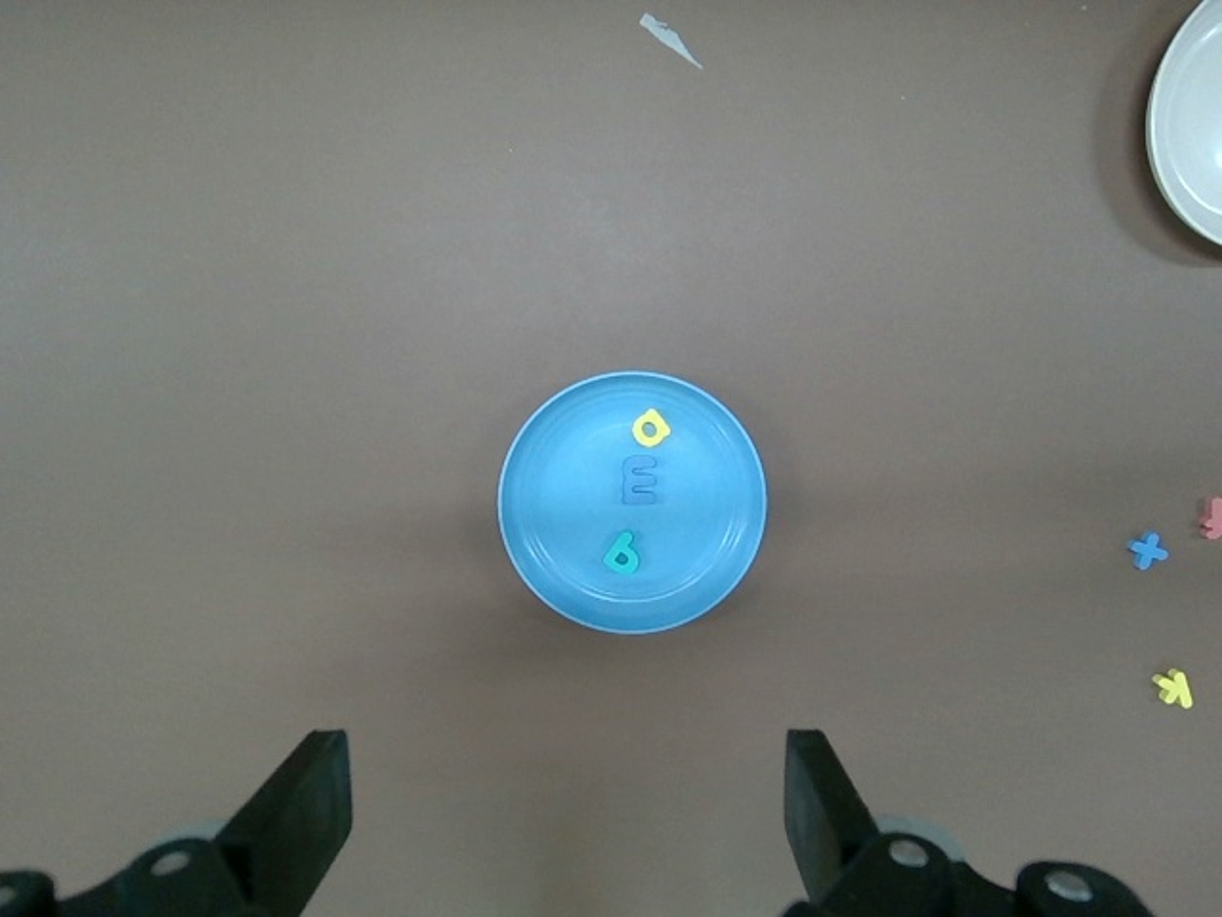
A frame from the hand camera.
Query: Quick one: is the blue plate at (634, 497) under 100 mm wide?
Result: No.
